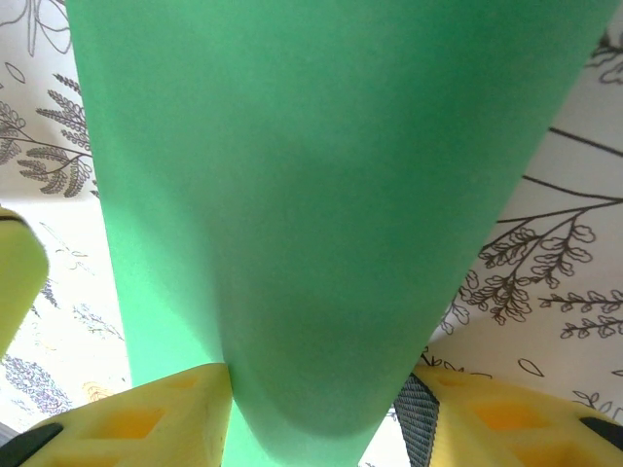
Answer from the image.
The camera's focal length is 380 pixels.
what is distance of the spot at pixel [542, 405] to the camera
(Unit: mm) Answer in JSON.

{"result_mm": 66}

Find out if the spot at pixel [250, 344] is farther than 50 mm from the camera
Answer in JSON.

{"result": true}

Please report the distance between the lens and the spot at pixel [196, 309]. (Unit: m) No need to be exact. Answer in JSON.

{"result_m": 0.10}

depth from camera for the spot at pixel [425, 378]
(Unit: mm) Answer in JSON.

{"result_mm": 79}

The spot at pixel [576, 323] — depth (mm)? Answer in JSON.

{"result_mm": 67}

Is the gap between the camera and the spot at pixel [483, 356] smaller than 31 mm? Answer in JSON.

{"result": false}

